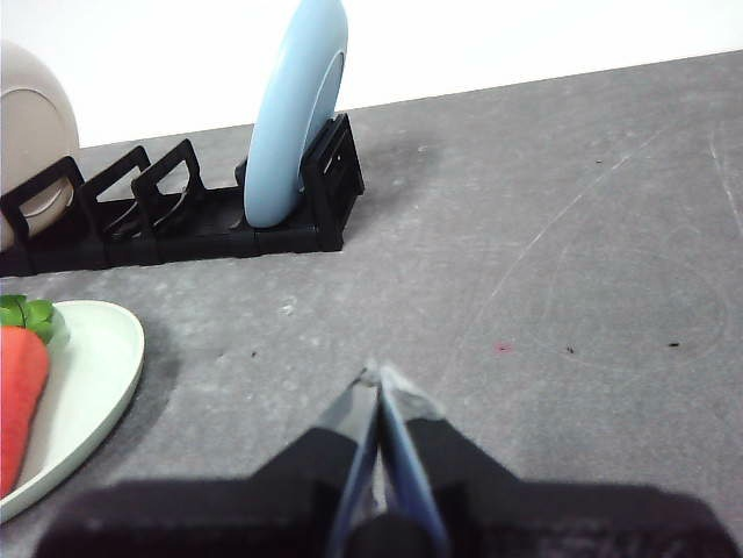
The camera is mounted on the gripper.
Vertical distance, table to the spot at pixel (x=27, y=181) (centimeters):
7.7
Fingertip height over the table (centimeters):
12.0
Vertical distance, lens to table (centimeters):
21.5
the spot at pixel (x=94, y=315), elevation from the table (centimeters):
1.9
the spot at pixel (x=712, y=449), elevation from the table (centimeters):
0.0
